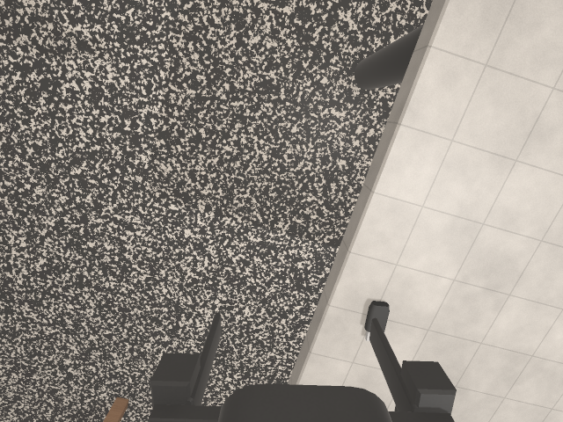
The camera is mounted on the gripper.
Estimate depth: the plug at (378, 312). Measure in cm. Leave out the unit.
28.6
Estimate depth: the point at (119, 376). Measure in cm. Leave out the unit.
129.7
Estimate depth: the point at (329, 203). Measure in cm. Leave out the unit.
107.6
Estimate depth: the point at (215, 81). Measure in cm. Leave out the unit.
95.4
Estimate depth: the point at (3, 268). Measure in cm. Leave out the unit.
114.0
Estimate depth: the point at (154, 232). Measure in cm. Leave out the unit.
110.3
